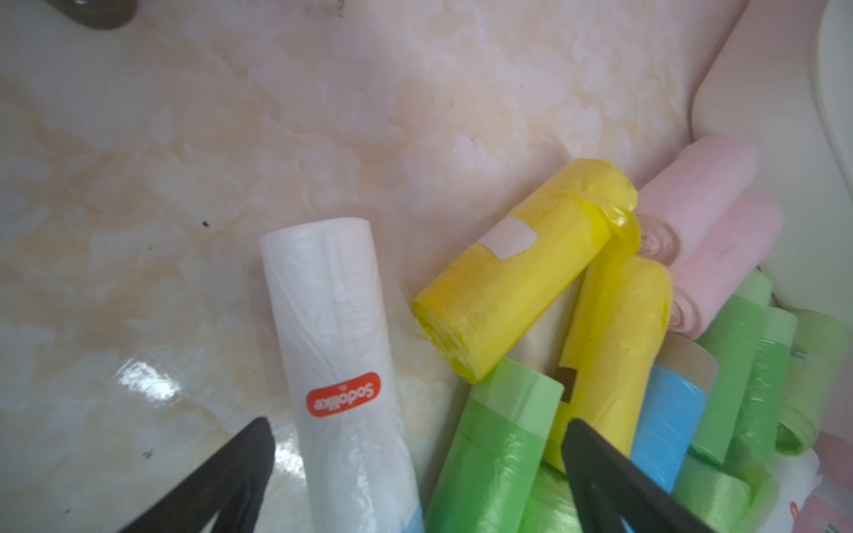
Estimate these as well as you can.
> How far the fingers are from the red label? In cm, please. Use a full sentence.
The gap between the jaw tips and the red label is about 3.2 cm.
> What's the left-right, up-down, front-back correction to get the jaws on the green roll? In cm, please. Use a full sentence.
To bring the fingertips to the green roll, the gripper must move 3.8 cm to the right, 4.5 cm down and 2.7 cm forward.
